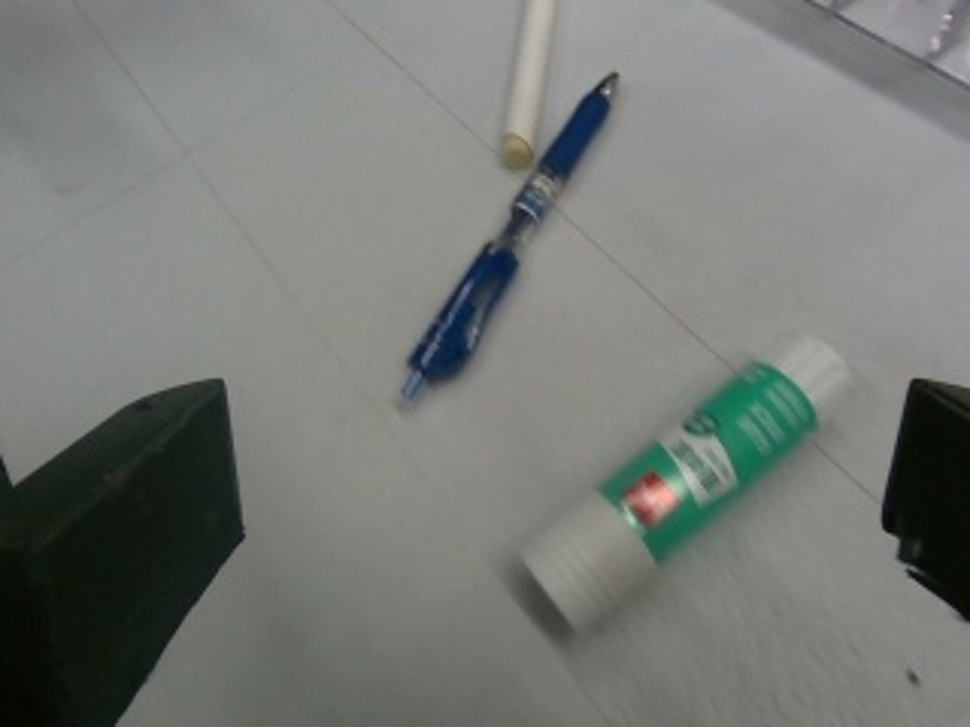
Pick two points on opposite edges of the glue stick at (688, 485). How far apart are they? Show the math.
Actual size ≈ 2.3 cm
Endpoints: (654, 443), (713, 516)
Size in the image = √((713 − 654)² + (516 − 443)²) = 94 px
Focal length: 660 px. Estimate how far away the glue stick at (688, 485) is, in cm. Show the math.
Distance from the camera = focal length × actual size ÷ size in the image = 660 × 2.3 ÷ 94 = 16.1 cm
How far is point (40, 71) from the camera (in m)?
0.304
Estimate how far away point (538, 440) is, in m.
0.197
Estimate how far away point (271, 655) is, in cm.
18.0
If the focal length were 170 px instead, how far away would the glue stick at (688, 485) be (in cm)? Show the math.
Distance from the camera = focal length × actual size ÷ size in the image = 170 × 2.3 ÷ 94 = 4.2 cm
